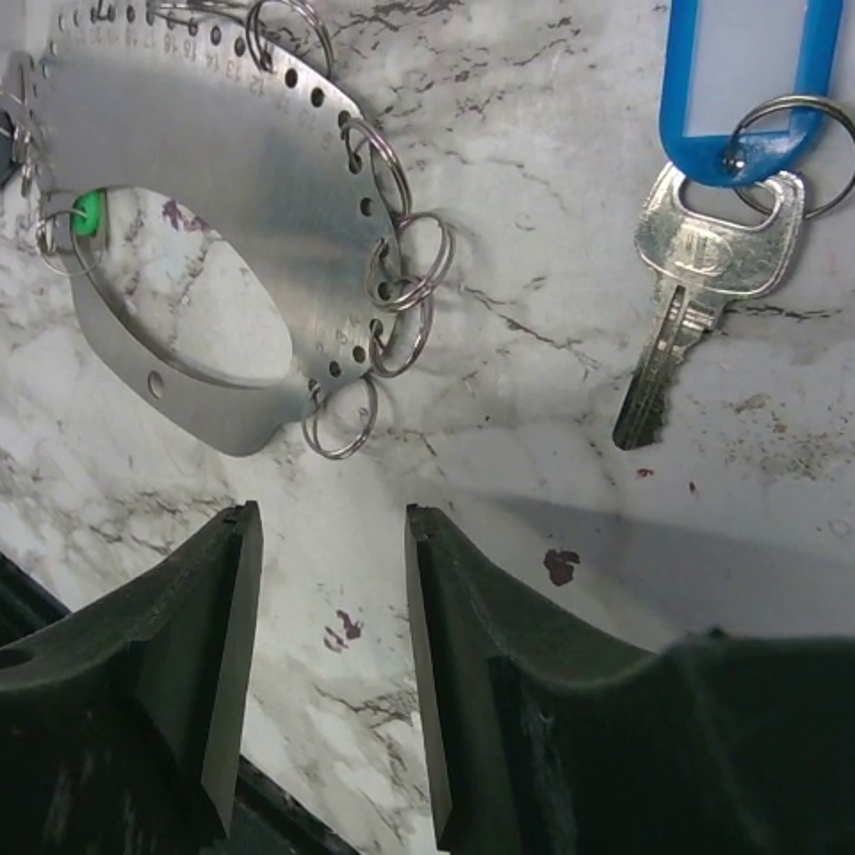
How far would the fingers have to move in a straight line to touch the silver key seen at (692, 294), in centimetres?
about 8.2 centimeters
How far does the green tag seen at (89, 214) sit from the gripper fingertips, in centimetres?
about 15.6 centimeters
Right or left: which way to slide the gripper toward the blue tag seen at (754, 73)?
right
After going 4 centimeters forward, am I still short of the blue tag seen at (754, 73)?
no
